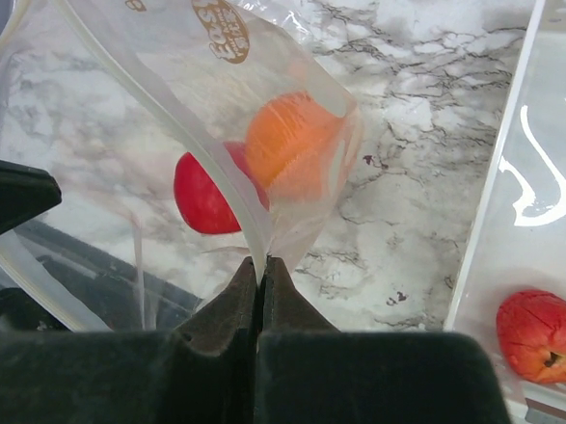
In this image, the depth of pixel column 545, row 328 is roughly 26.6cm.
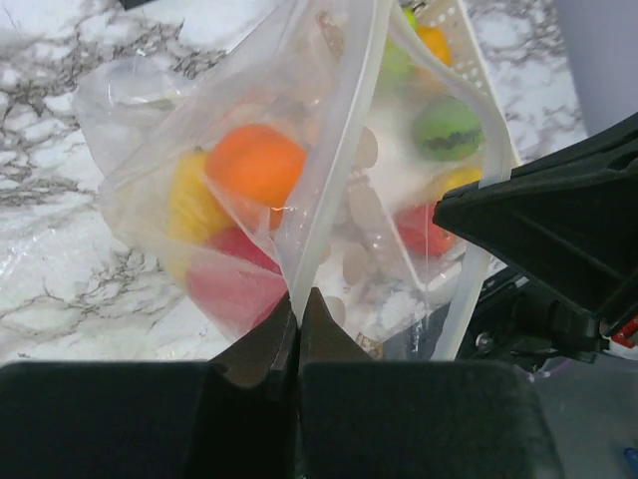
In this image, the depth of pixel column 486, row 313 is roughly 56.3cm.
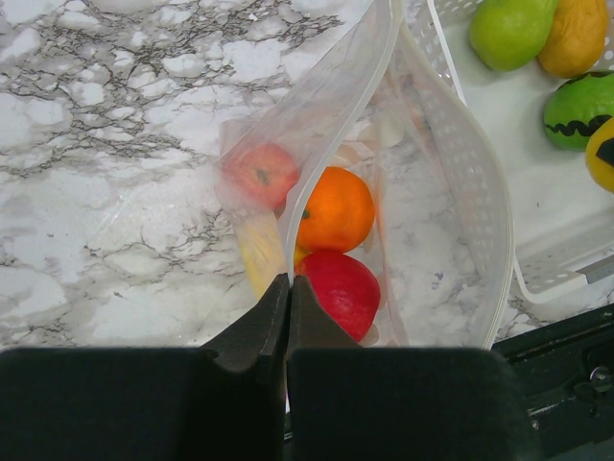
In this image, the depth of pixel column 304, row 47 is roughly 38.0cm.
